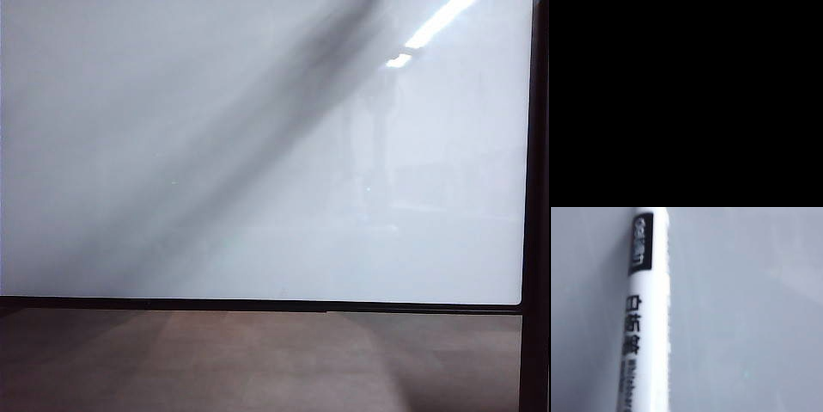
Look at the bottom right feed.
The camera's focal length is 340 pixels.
### I'd like the distance from the camera to the surface at (815,252). In inches, please.
6.6

### The surface at (815,252) is how far from the surface at (764,312)? In inches, please.
1.5

### Let me know the depth of the surface at (764,312). In inches, please.
6.7

### Quick one: depth of the surface at (563,247)? In inches, please.
6.3

### How far does the surface at (750,373) lie from the point of view of this shot? In inches, please.
6.9

### Camera distance of the surface at (704,276)? In inches, please.
6.5

### From where this photo was taken, how far away is the surface at (617,280)? In inches, please.
6.5

